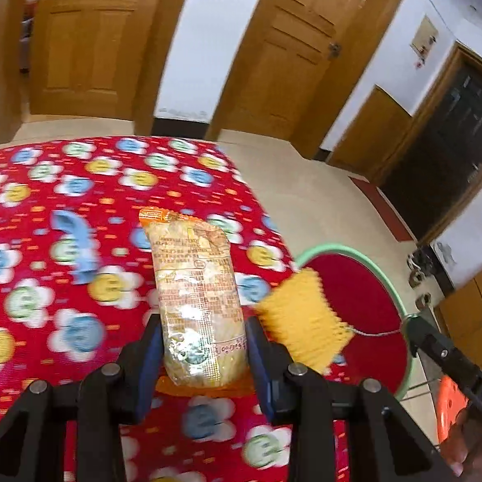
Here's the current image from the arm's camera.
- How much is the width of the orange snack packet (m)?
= 0.037
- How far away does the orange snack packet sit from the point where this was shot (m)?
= 0.114
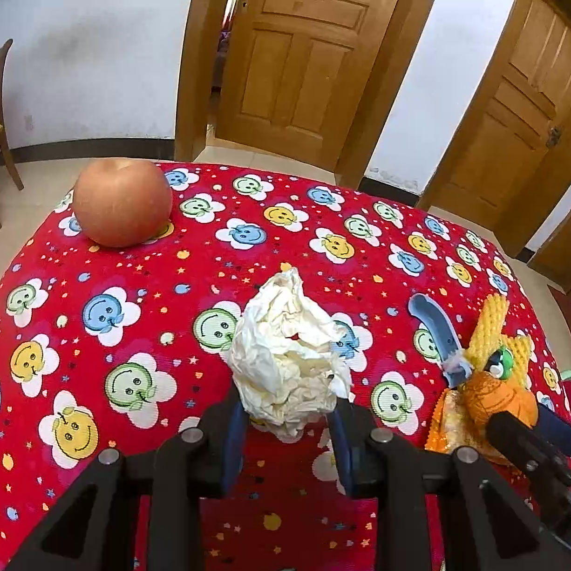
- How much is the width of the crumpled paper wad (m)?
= 0.044
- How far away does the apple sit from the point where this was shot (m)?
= 0.152
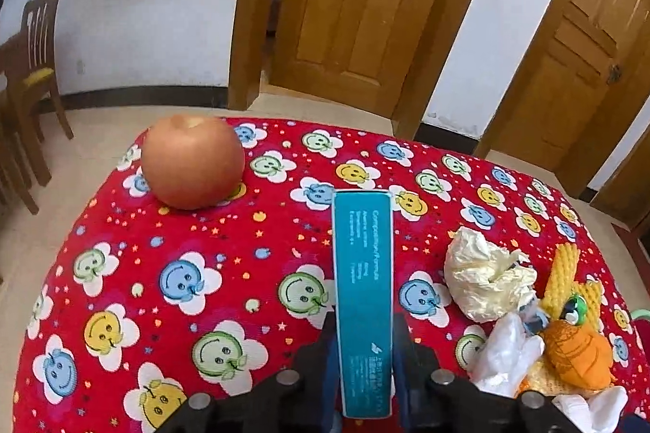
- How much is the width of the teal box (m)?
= 0.019
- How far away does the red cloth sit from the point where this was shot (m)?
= 0.150
